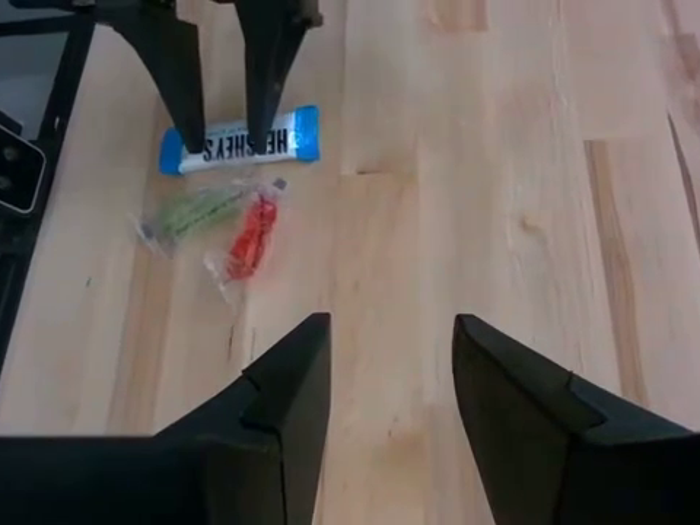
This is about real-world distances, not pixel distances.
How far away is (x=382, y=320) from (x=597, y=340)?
9.9 centimetres

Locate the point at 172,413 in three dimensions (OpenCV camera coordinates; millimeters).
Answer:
(-88, 75, 238)

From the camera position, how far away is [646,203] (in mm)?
229

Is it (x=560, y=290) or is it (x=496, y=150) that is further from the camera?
(x=496, y=150)

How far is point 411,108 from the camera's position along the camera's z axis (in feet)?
0.890

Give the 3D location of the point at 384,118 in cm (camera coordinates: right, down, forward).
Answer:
(2.0, -8.3, 27.2)

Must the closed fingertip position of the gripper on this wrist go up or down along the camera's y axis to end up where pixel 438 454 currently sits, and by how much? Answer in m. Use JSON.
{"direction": "down", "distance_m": 0.067}

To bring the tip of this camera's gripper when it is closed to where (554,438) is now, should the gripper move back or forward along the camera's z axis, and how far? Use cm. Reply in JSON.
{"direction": "back", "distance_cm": 4.5}

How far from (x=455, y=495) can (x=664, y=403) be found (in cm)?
9.8

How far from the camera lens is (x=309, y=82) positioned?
11.45 inches

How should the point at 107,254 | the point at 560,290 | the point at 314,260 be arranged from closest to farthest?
the point at 560,290 → the point at 314,260 → the point at 107,254

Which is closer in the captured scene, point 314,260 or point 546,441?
point 546,441

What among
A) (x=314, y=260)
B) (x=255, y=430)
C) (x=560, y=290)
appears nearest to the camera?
(x=255, y=430)

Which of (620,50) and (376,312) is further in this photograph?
(620,50)

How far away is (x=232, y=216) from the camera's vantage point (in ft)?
0.879

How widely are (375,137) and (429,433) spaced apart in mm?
160

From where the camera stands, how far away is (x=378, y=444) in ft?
0.708

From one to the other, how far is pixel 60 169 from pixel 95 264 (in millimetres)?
77

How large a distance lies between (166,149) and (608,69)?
25.6 centimetres

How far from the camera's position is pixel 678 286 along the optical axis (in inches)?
8.43

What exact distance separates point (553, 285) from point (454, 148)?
0.296 feet

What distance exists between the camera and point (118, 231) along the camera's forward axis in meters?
0.279

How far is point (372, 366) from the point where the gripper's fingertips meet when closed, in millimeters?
123

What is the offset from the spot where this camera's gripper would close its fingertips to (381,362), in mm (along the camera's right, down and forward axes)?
(3, 30, 118)

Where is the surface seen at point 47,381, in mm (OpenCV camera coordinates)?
(-163, 64, 256)

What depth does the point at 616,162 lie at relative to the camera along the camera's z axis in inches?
9.41

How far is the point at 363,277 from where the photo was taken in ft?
0.798
